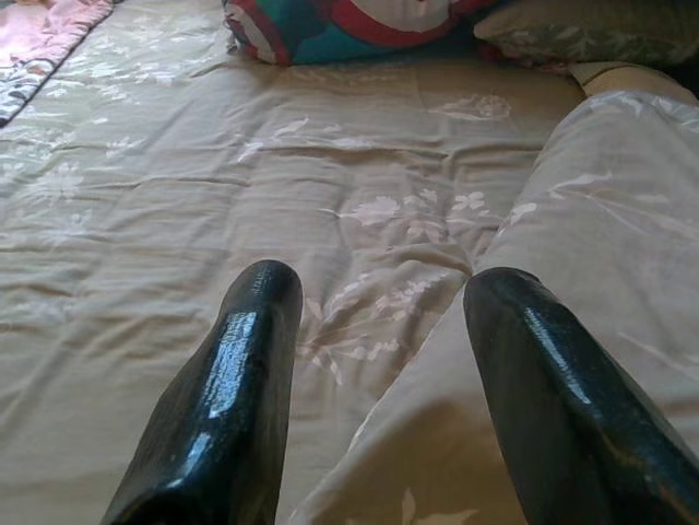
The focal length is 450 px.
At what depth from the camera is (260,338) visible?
69 mm

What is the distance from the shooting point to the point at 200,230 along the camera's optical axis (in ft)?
1.787

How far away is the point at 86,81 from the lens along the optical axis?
79.2 cm

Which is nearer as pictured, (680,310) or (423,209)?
(680,310)

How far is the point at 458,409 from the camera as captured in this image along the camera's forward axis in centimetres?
28.6

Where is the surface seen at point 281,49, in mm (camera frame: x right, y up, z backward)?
(-132, 396, -811)

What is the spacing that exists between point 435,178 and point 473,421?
1.381ft

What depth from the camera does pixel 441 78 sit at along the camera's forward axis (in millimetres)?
828

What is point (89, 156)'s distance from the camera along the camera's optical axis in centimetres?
64.1

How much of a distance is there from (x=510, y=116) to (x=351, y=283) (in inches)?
18.15

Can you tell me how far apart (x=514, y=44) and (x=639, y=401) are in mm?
883

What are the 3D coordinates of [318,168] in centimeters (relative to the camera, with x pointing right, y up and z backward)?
(-5.0, 13.8, -64.3)

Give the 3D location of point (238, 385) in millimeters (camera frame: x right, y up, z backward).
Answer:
(-16, -17, -61)

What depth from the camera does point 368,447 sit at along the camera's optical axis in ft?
0.988

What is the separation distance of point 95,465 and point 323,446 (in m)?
0.182

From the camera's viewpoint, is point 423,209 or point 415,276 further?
point 423,209

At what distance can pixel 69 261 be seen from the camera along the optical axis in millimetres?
499

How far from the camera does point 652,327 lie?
319 millimetres

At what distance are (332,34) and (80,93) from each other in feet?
1.499

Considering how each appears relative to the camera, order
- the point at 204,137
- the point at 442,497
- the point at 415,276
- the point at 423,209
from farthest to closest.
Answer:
the point at 204,137, the point at 423,209, the point at 415,276, the point at 442,497

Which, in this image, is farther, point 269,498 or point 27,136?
point 27,136

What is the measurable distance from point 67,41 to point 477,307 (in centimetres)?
108.5

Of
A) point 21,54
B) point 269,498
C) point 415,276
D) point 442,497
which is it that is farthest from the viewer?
point 21,54
